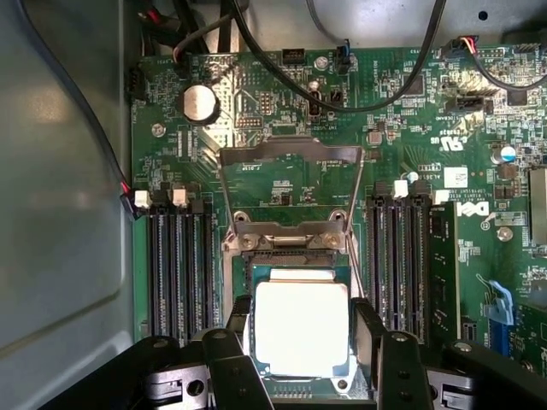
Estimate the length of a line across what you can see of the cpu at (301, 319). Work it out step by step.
Physical size ≈ 4.4 cm
Opposite edges: (300, 377), (303, 269)
Apparent size = √((303 − 300)² + (377 − 269)²) = 108 px
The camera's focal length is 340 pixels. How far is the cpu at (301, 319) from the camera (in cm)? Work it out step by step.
Distance from the camera = focal length × physical size / apparent size = 340 × 4.4 / 108 = 13.9 cm
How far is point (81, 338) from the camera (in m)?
0.15
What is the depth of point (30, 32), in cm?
11.8
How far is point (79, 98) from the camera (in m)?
0.15
